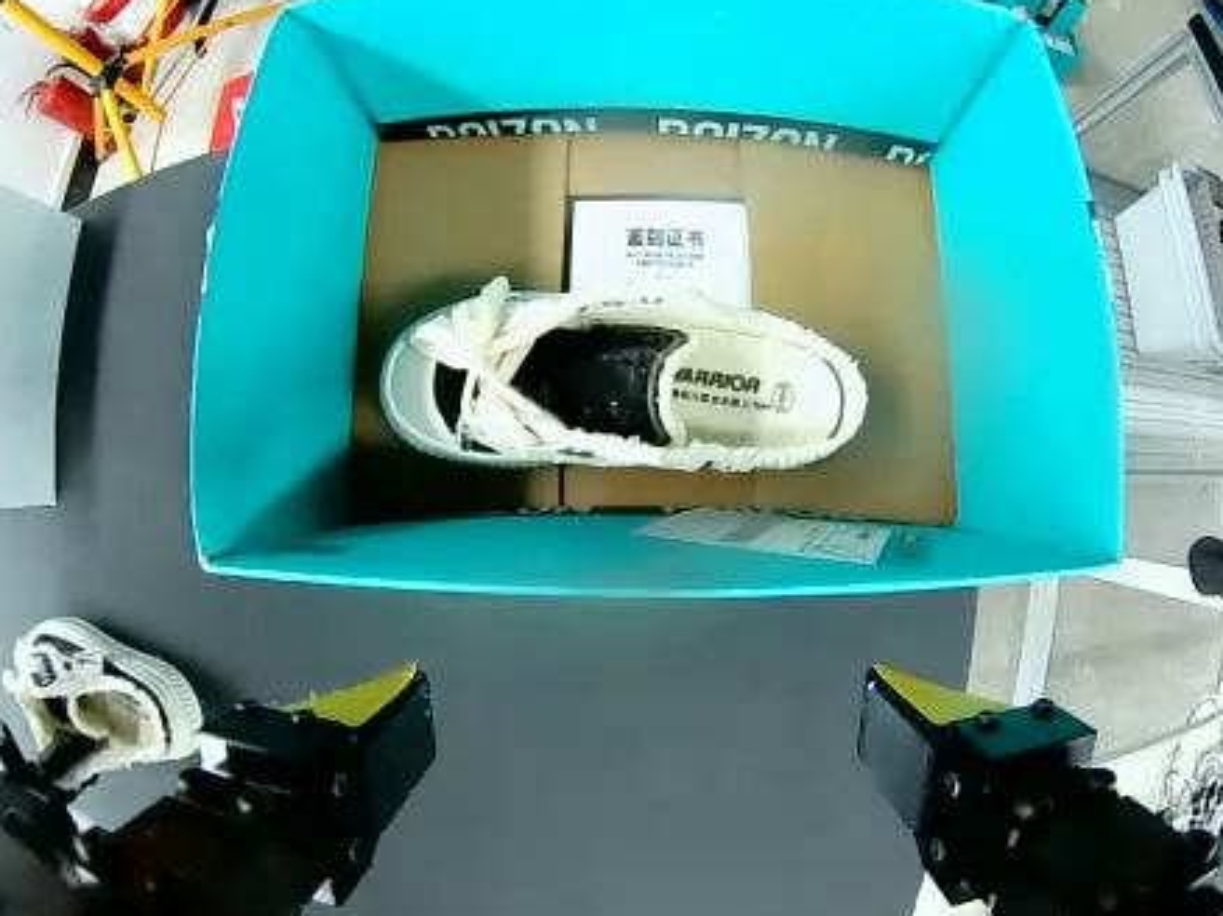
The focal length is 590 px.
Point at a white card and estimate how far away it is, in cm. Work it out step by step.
Pixel: (632, 241)
Opposite edges: (570, 243), (749, 255)
Span in the image = sqrt((749 - 570)**2 + (255 - 243)**2) = 179 px
True span ~ 11.2 cm
Depth = focal length * true span / span in the image = 590 * 11.2 / 179 = 36.9 cm
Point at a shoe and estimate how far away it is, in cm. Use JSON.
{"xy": [509, 381], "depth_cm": 27.2}
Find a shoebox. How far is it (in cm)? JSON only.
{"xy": [414, 160], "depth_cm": 34.0}
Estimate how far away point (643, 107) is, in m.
0.315
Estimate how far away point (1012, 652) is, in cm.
111.9
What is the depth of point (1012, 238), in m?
0.265
